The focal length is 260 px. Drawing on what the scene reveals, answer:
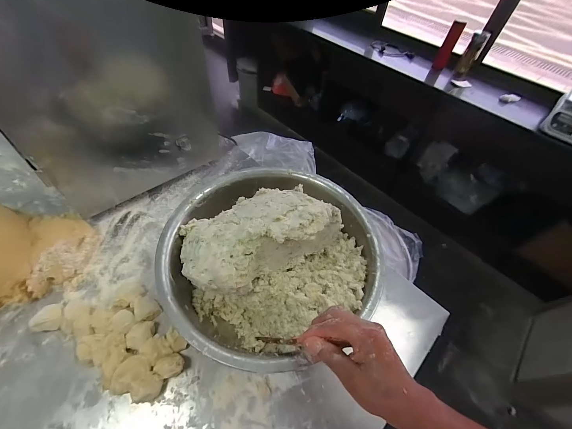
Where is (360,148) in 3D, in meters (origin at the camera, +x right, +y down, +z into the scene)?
(0.593, -0.522, 2.025)

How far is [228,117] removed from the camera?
2152mm

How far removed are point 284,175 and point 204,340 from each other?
35.8 centimetres

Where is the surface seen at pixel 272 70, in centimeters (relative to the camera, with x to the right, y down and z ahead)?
(-12.1, -133.3, 236.5)

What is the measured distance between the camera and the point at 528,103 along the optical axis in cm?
133.5

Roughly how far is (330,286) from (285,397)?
19.3 centimetres

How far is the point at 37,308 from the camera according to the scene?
0.48 metres

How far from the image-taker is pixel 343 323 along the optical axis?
0.972 feet

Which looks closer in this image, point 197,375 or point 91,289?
point 197,375

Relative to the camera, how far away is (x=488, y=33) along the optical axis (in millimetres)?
1342

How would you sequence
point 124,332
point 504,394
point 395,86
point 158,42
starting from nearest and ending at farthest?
point 124,332 < point 158,42 < point 504,394 < point 395,86

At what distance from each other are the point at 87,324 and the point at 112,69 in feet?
2.15

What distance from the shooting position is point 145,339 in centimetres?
43.5

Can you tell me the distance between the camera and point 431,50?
1702mm

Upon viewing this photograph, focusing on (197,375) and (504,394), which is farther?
(504,394)

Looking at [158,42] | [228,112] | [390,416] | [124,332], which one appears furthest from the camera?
[228,112]

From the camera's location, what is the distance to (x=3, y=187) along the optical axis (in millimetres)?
643

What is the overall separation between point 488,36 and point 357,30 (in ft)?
2.75

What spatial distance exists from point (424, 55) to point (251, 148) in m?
1.38

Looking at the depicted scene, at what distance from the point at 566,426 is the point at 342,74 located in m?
2.36

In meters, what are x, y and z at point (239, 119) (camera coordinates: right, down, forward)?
(-0.389, -0.799, 2.150)

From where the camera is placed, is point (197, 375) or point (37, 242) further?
point (37, 242)

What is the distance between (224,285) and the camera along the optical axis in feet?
1.25
